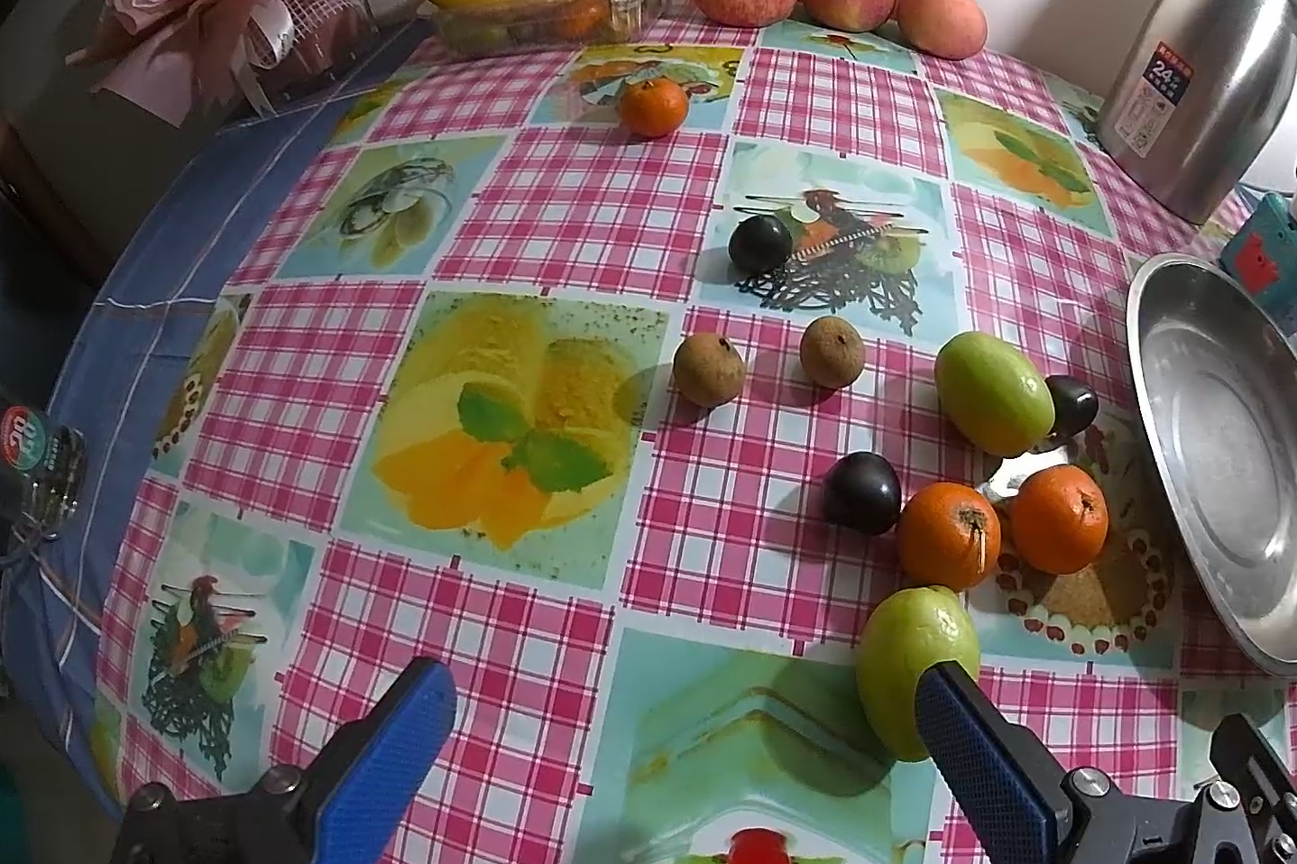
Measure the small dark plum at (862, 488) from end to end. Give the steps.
Real size ≈ 2.6 cm
Endpoints: (862, 452), (862, 532)
Size in pixels = 532 - 452 = 80 px
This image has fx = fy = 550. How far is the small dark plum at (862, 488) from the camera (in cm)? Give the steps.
Distance from the camera = focal length × real size / size in pixels = 550 × 2.6 / 80 = 17.9 cm
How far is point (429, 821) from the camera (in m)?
0.15
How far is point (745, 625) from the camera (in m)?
0.18
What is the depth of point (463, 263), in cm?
23.1
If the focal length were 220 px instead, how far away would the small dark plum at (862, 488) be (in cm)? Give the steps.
Distance from the camera = focal length × real size / size in pixels = 220 × 2.6 / 80 = 7.2 cm
